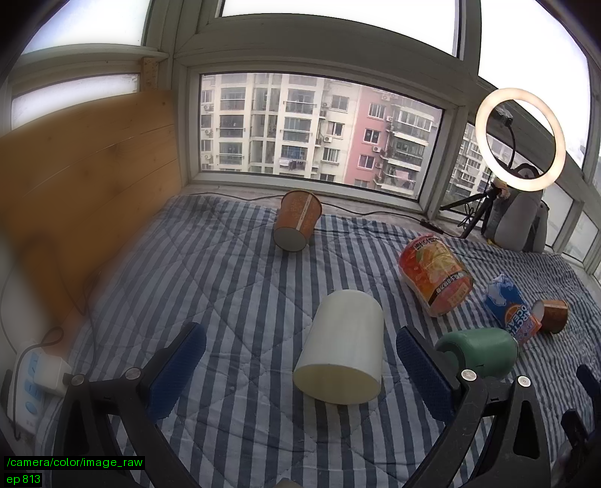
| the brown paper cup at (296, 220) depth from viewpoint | 339mm |
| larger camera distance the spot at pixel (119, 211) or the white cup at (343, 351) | the spot at pixel (119, 211) |
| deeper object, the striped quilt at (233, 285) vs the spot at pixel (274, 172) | the spot at pixel (274, 172) |
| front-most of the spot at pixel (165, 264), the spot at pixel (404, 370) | the spot at pixel (404, 370) |
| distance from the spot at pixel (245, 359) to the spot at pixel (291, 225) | 197mm |
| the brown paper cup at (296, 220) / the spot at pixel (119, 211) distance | 329mm |
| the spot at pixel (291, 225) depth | 333mm |
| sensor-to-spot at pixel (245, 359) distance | 212mm |
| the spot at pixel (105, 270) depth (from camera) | 276mm |
